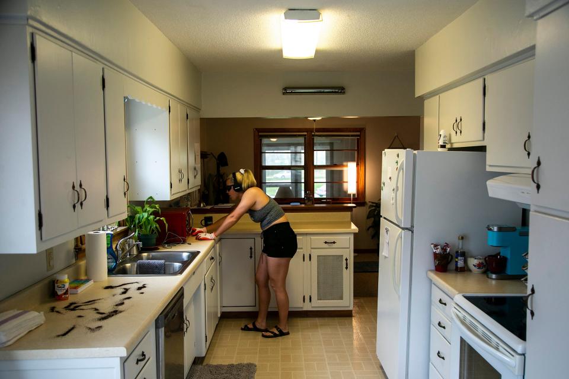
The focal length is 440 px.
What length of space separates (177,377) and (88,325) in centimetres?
91

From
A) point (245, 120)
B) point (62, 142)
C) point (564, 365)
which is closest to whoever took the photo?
point (564, 365)

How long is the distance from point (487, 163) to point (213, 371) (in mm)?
2461

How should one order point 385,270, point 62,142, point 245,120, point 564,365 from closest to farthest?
point 564,365 → point 62,142 → point 385,270 → point 245,120

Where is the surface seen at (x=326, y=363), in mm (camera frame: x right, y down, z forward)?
(345, 1416, 3600)

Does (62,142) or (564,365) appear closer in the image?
(564,365)

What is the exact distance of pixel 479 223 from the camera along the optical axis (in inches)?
117

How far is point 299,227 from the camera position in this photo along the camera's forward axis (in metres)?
4.66

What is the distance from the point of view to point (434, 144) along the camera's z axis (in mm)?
3580

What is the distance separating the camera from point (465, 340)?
89.2 inches

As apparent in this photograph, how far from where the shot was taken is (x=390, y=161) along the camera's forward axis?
329 cm

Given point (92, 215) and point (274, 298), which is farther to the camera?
point (274, 298)

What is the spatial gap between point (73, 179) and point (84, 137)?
23cm

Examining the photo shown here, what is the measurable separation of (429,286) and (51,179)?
2.35 m

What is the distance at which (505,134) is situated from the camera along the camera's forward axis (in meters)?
2.48

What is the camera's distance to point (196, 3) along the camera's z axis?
8.86ft

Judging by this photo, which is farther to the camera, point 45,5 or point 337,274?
point 337,274

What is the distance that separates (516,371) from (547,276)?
18.7 inches

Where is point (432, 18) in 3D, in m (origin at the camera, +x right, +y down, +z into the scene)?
(1.00, -1.16, 2.98)

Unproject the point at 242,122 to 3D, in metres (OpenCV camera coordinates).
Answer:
(-0.73, -1.17, 7.66)

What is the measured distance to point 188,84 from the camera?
4191 millimetres

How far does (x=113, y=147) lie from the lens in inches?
95.4

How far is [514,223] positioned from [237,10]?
2297 mm
